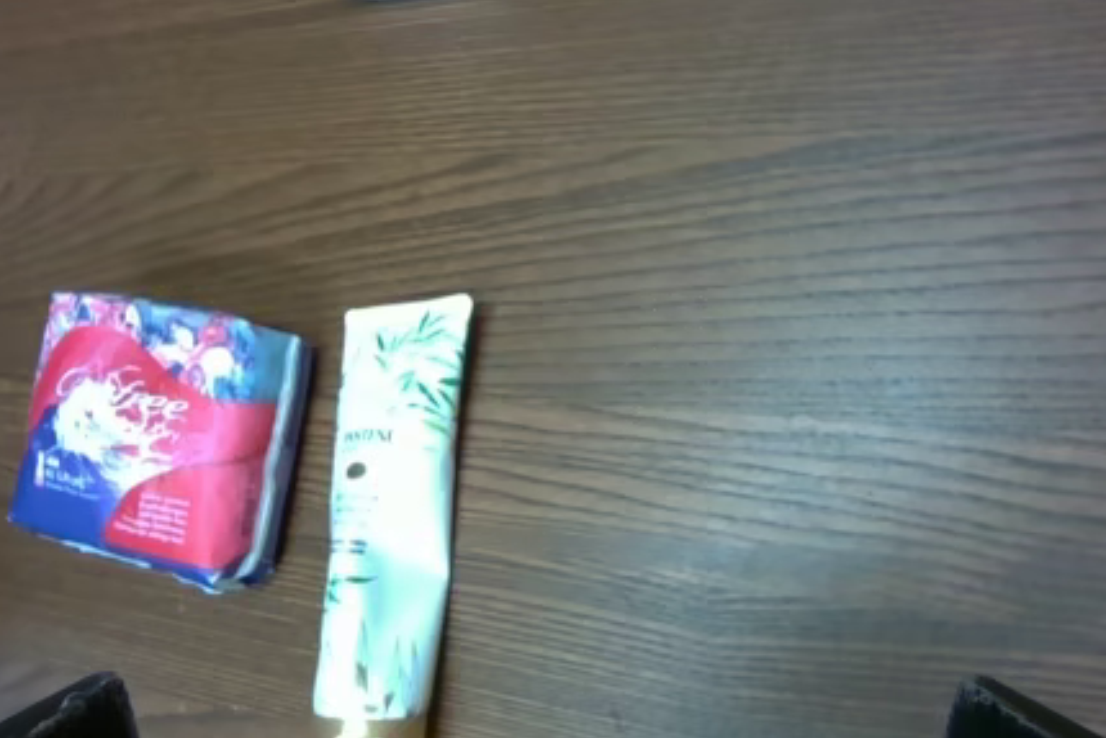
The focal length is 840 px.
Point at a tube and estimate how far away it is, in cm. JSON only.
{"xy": [407, 338], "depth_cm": 38.2}
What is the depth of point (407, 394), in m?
0.373
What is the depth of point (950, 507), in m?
0.321
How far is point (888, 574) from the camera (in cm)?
32.5
